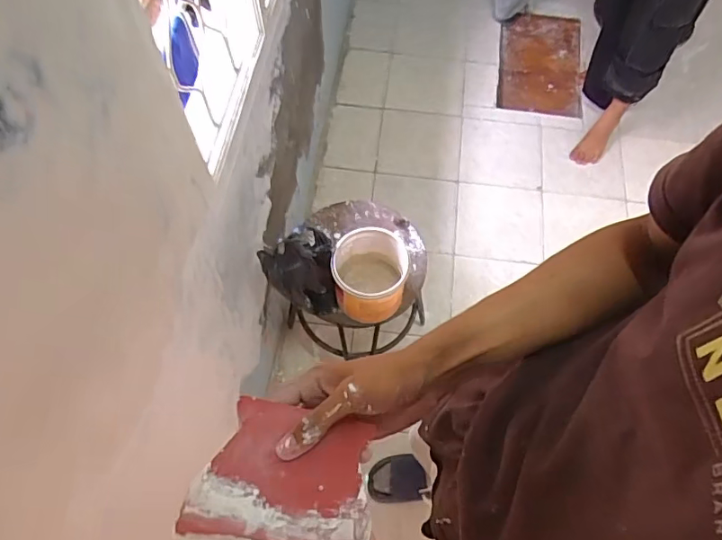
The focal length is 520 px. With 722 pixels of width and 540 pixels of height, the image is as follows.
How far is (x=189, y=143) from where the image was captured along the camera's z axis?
827 millimetres

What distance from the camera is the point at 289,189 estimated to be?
1524mm

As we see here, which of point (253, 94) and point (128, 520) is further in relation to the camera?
point (253, 94)

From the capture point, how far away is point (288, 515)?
1.134 feet

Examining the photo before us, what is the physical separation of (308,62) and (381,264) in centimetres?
82.8

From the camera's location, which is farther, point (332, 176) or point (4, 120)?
point (332, 176)

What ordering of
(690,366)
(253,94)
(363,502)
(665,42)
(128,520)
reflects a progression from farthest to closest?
1. (665,42)
2. (253,94)
3. (128,520)
4. (363,502)
5. (690,366)

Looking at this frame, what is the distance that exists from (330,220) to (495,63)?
1433mm

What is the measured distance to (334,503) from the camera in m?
0.35

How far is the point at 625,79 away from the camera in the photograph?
177.1 cm

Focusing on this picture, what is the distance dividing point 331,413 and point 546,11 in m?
2.60

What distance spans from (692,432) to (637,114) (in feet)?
7.73

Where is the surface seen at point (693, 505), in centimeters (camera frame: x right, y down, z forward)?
(16.1, 11.4, 24.3)

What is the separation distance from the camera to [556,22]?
2397 millimetres

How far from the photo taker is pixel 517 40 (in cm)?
230.4

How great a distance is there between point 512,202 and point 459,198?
0.626ft

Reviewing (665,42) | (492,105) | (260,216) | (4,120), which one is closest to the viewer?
(4,120)

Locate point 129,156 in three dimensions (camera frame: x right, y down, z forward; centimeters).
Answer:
(-30.4, -14.9, 70.2)

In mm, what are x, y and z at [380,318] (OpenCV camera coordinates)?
(45, 109, 1161)

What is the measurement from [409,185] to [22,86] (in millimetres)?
1538

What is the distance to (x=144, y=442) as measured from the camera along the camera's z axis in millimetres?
850

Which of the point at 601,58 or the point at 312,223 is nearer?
the point at 312,223

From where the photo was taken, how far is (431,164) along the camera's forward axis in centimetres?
195.3
